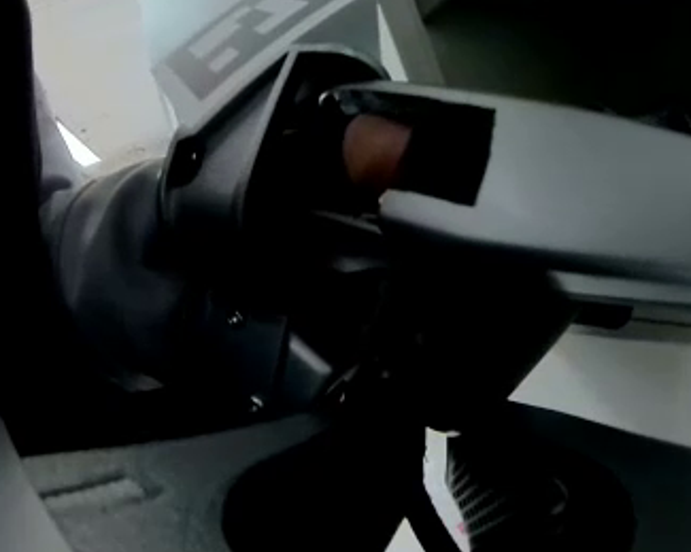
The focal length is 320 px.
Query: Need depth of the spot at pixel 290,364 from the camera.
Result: 10 cm
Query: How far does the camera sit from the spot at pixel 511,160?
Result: 6 cm
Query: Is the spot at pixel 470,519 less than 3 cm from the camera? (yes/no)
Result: no
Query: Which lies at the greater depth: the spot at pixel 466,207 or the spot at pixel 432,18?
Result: the spot at pixel 432,18
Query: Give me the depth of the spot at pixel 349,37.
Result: 9 cm
